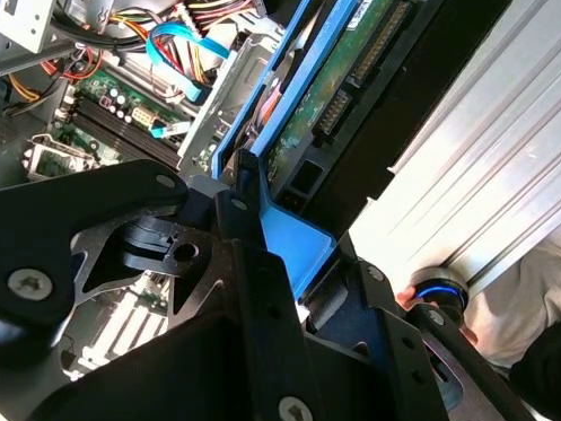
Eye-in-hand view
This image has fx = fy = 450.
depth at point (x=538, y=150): 45.5 cm
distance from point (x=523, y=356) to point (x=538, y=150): 49.1 cm
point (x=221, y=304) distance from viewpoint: 8.9 cm
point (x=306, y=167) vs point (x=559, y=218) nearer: point (x=306, y=167)
